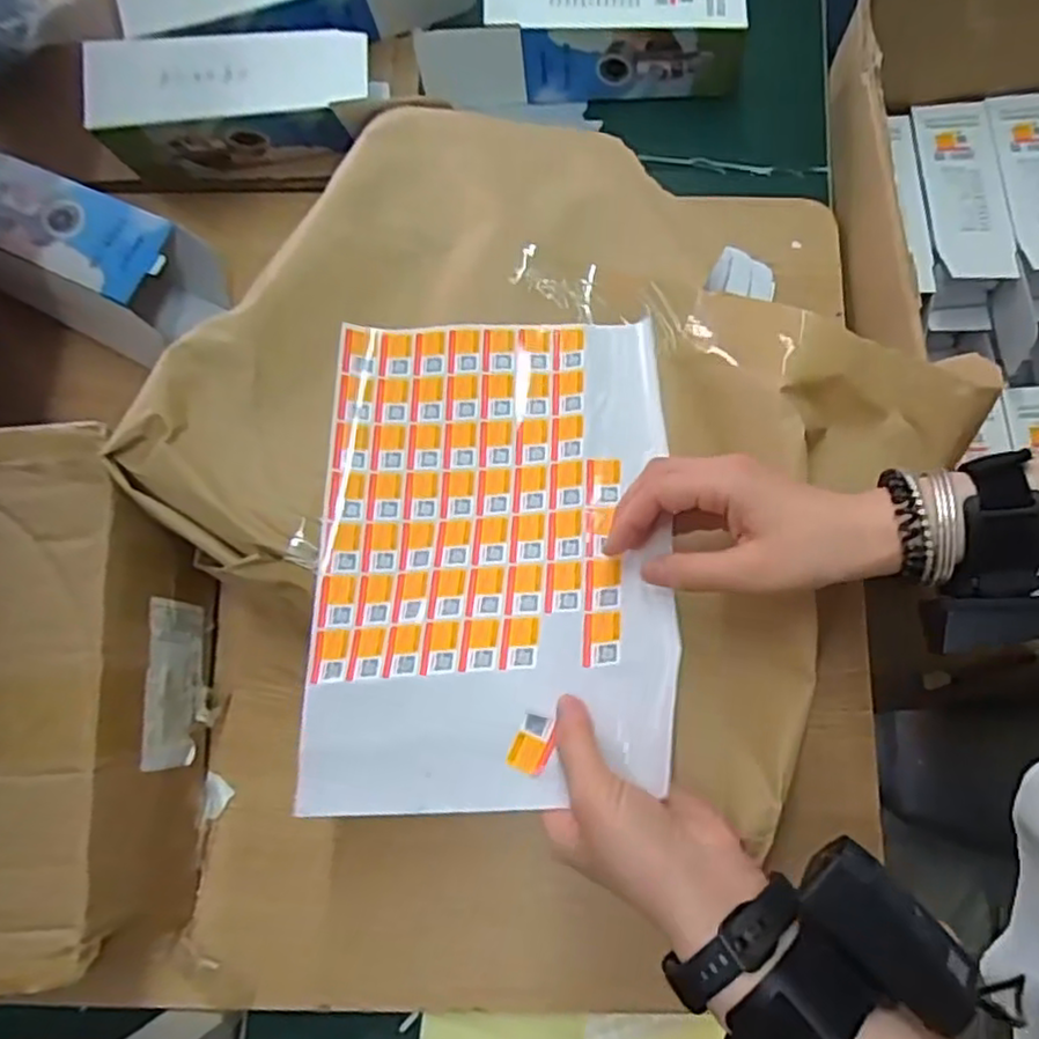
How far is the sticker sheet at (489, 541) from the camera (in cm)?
43.1
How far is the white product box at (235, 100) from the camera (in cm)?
60.0
